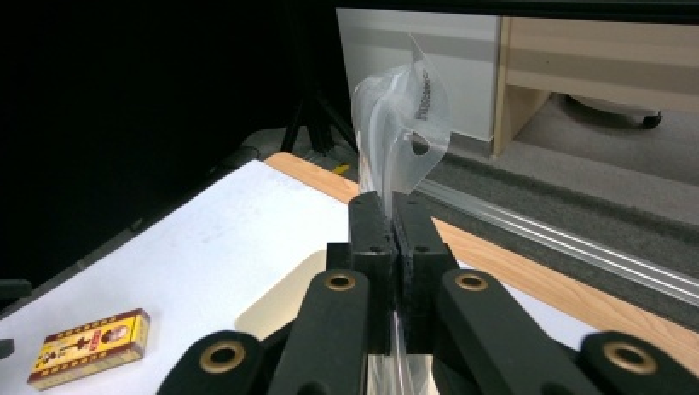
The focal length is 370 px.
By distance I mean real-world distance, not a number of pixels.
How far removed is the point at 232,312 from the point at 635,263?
3.797 feet

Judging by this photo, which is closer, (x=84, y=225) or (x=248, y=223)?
(x=248, y=223)

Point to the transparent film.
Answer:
[403,104]

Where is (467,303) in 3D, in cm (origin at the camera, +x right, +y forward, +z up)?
(2.0, 6.3, -1.8)

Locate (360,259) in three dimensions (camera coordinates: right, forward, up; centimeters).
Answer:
(0.2, 8.0, -1.3)

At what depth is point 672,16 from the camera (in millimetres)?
703

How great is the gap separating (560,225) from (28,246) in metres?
1.828

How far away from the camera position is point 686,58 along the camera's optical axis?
3.239ft

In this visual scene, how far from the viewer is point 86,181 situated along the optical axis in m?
1.334

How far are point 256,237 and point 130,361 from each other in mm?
219

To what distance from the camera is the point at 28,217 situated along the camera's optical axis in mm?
1239

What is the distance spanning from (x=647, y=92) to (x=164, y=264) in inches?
52.92

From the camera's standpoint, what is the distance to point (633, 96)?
1.120 meters

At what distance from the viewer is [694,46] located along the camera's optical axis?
96.3 centimetres

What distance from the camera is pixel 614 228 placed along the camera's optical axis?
1192mm

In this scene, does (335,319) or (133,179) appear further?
(133,179)

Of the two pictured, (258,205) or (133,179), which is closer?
(258,205)

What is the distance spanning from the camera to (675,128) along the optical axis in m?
1.488
